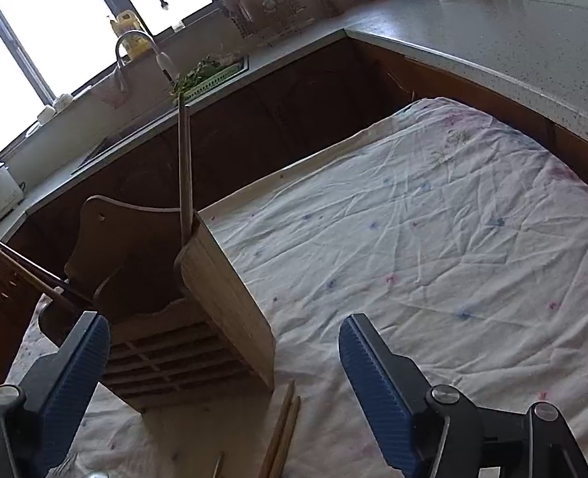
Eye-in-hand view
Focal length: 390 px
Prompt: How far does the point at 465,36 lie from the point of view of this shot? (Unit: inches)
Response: 22.1 in

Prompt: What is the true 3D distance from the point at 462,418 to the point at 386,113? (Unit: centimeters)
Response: 122.2 cm

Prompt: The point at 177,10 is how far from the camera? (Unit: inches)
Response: 61.9 in

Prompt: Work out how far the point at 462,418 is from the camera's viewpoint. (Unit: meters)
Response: 0.071 m

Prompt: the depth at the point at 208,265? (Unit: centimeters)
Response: 26.1 cm

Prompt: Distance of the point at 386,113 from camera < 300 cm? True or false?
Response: true

